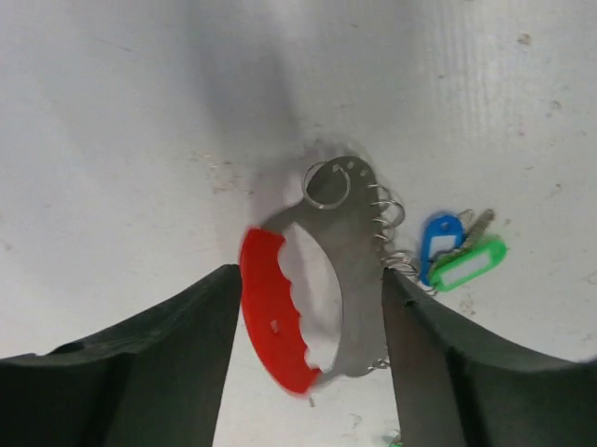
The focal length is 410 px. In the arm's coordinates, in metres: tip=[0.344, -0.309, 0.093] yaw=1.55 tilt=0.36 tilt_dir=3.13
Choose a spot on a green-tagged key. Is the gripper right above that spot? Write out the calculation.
Green-tagged key: at (459, 269)
Spot straight below the gripper: (317, 186)
Error right in the image ≈ 0.086 m
Error up in the image ≈ -0.054 m
Image right, in the arm's axes = (cos(yaw), sin(yaw)) = (cos(1.55), sin(1.55)) = (0.021, 1.000)
Image up, in the arm's axes = (-sin(yaw), cos(yaw)) = (-1.000, 0.021)
Move = error right × image right + error up × image up = 0.086 × (0.021, 1.000) + (-0.054) × (-1.000, 0.021) = (0.056, 0.085) m
Target = tip + move = (0.344, -0.309) + (0.056, 0.085) = (0.400, -0.224) m
Length of the move = √(0.056² + 0.085²) = 0.102 m
Lined up (within 0.02 m)? 0.102 ≥ 0.02, so no
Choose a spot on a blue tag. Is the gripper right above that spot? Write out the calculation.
Blue tag: at (443, 237)
Spot straight below the gripper: (317, 186)
Error right in the image ≈ 0.073 m
Error up in the image ≈ -0.031 m
Image right, in the arm's axes = (cos(yaw), sin(yaw)) = (cos(1.55), sin(1.55)) = (0.021, 1.000)
Image up, in the arm's axes = (-sin(yaw), cos(yaw)) = (-1.000, 0.021)
Move = error right × image right + error up × image up = 0.073 × (0.021, 1.000) + (-0.031) × (-1.000, 0.021) = (0.033, 0.072) m
Target = tip + move = (0.344, -0.309) + (0.033, 0.072) = (0.377, -0.237) m
Length of the move = √(0.033² + 0.072²) = 0.079 m
Lined up (within 0.02 m)? 0.079 ≥ 0.02, so no
